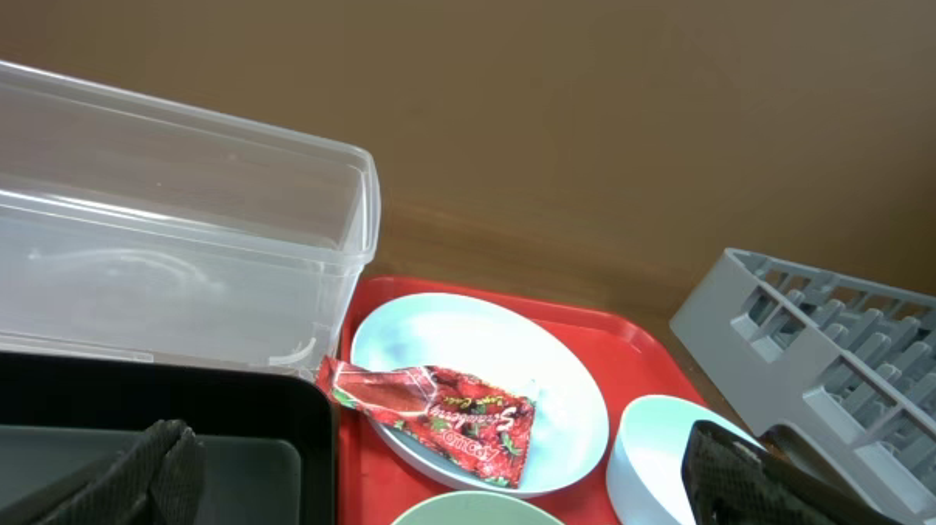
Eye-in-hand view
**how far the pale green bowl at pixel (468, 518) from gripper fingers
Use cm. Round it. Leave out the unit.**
17

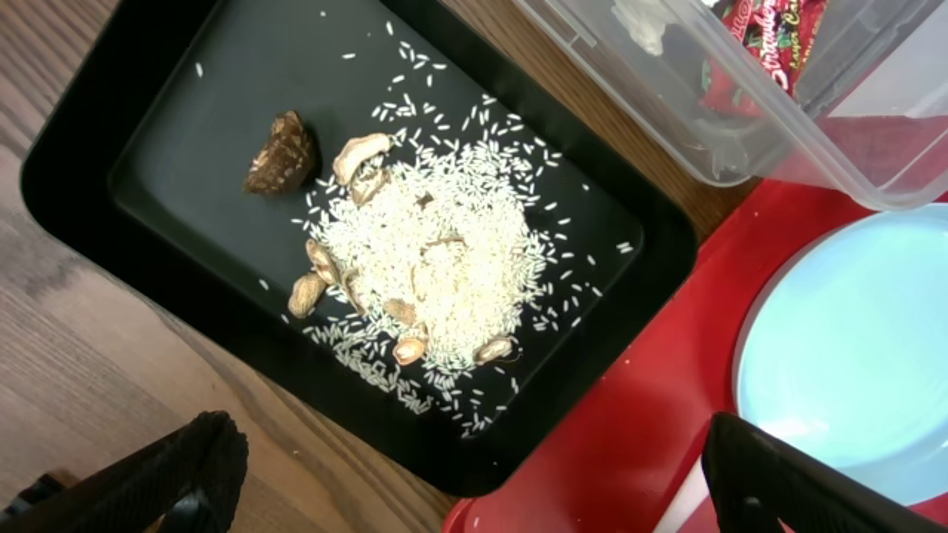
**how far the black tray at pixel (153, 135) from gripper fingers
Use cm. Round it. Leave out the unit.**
24

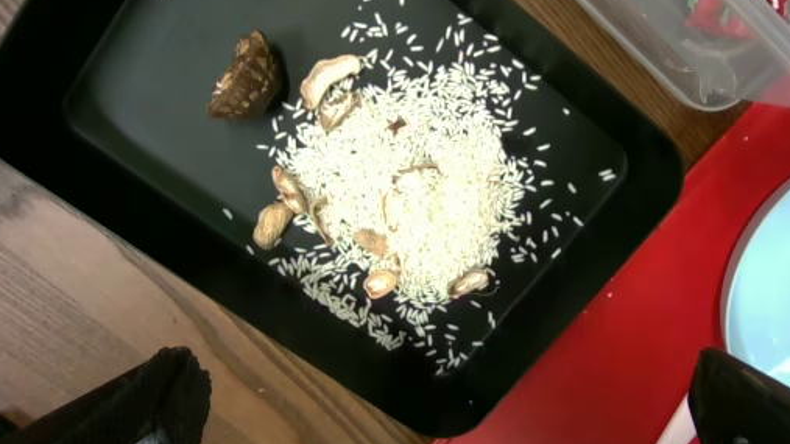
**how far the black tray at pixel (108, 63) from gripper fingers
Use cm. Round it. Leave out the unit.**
24

